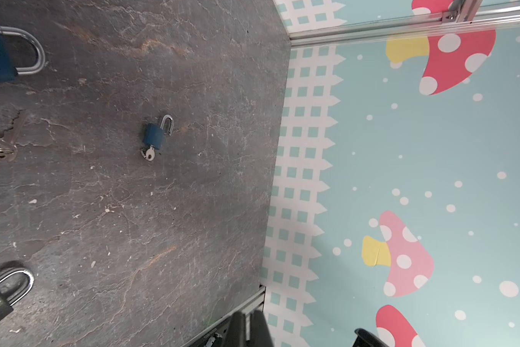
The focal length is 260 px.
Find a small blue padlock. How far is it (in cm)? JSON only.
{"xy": [154, 133], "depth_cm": 32.2}
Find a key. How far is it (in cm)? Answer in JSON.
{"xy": [1, 147], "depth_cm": 19.8}
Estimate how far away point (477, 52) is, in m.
0.626
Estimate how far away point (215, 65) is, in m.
0.443
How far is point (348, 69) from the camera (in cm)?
75.7
